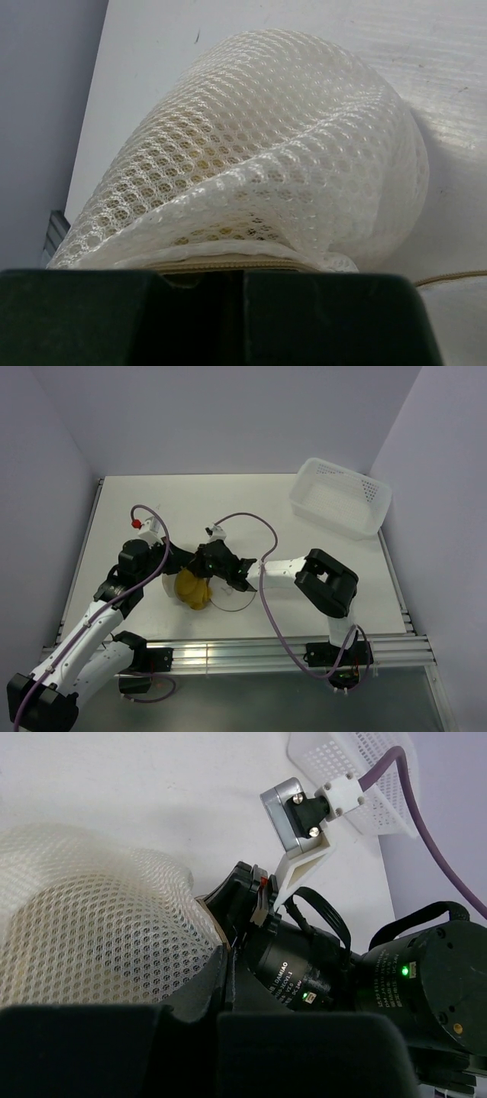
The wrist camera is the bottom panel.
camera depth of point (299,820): 158 mm
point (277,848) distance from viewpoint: 472 mm
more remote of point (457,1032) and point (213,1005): point (457,1032)
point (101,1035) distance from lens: 32 mm
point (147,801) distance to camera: 335 mm
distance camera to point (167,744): 363 mm
